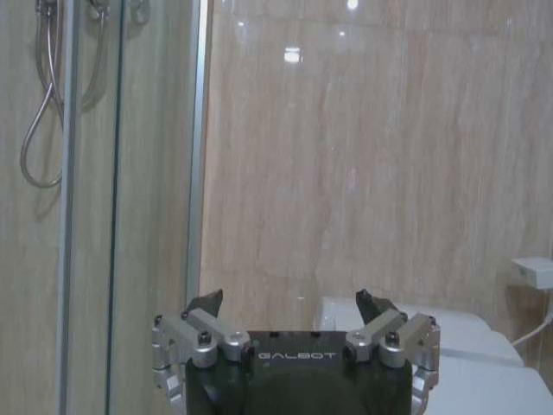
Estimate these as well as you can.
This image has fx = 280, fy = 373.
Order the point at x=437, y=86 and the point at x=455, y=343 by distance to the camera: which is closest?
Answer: the point at x=455, y=343
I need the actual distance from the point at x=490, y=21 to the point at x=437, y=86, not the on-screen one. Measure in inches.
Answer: ~8.4 inches
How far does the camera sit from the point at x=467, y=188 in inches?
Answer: ~32.9 inches
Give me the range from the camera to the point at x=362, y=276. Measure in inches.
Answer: ~33.6 inches
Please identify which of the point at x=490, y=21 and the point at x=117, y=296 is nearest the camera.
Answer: the point at x=117, y=296
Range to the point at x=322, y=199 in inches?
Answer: ~33.8 inches
